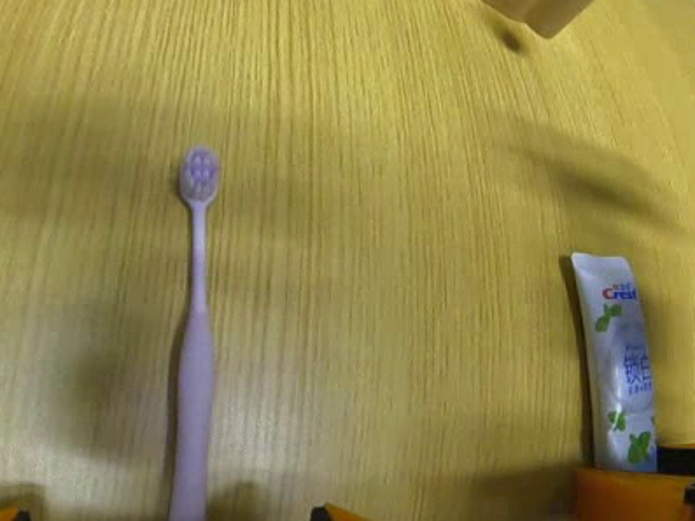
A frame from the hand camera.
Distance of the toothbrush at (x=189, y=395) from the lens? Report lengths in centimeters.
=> 14.1 centimeters
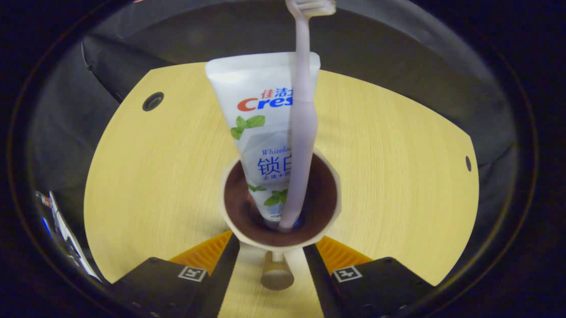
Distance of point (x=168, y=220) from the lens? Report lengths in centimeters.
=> 14.8 centimeters
